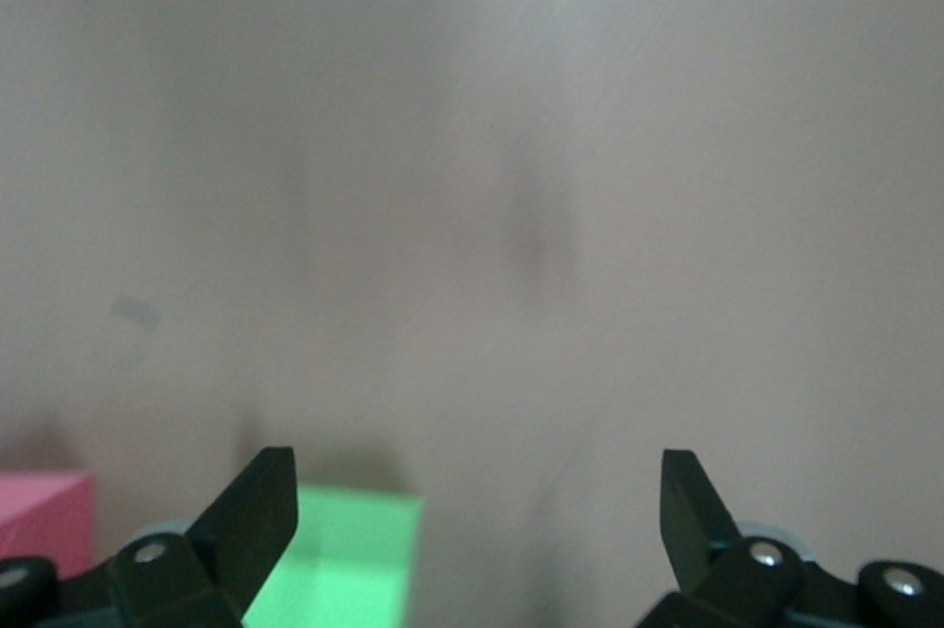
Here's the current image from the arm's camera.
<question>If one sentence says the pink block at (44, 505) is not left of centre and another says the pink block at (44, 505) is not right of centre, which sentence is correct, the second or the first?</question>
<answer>the second</answer>
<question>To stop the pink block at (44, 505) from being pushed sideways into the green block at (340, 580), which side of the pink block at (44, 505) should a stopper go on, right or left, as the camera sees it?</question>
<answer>right</answer>
